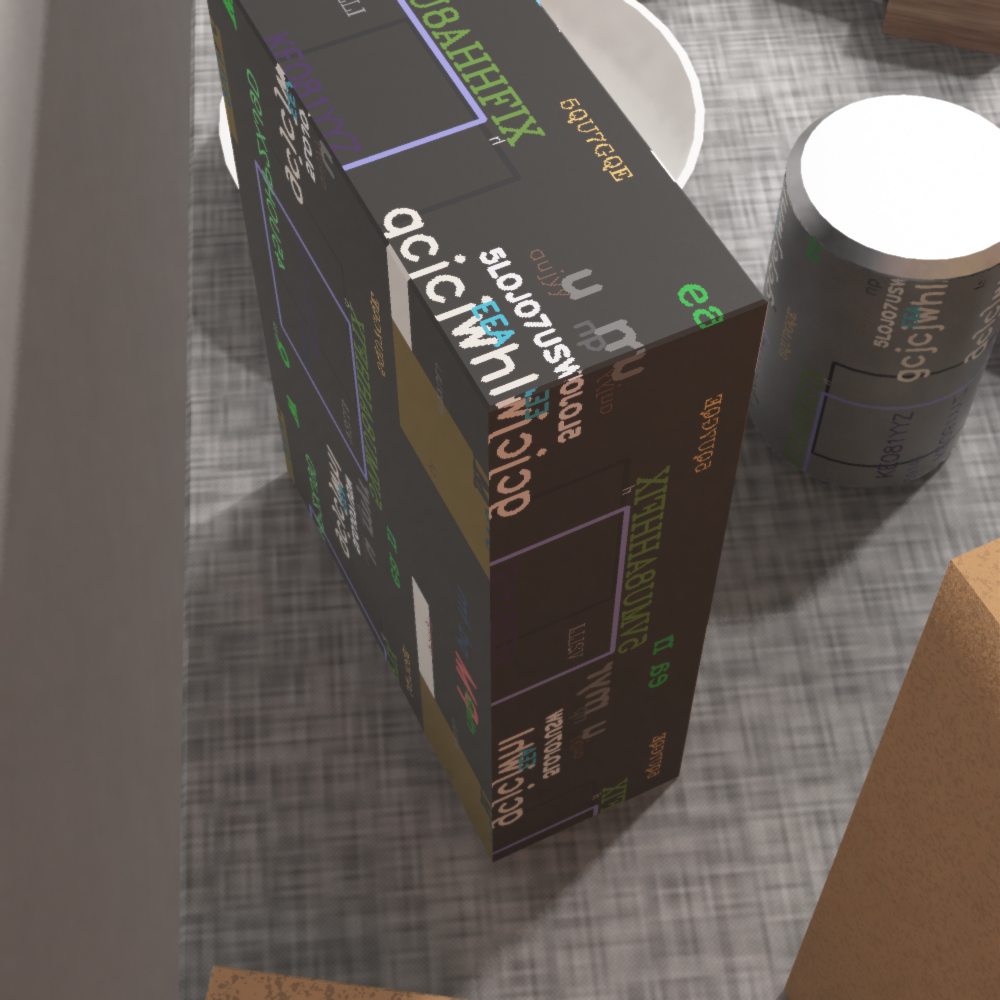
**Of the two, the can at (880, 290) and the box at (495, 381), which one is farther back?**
can

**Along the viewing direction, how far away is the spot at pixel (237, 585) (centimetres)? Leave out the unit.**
56.3

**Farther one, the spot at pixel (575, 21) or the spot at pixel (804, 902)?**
spot at pixel (575, 21)

